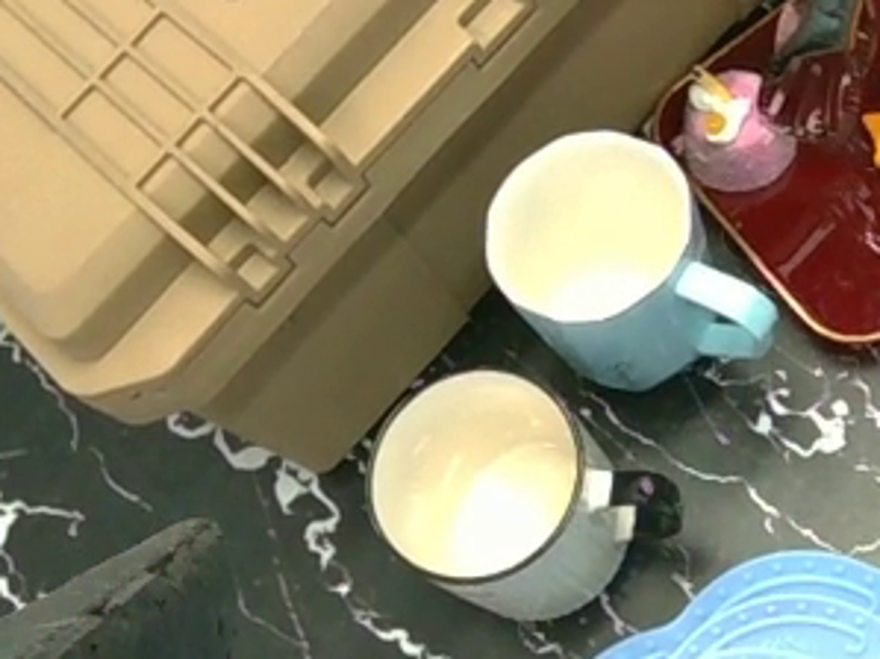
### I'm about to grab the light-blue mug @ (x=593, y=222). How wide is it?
I'd estimate 7.5 cm.

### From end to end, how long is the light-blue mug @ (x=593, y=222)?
11.1 cm or so.

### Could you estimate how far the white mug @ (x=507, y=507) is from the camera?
48.6 cm from the camera.

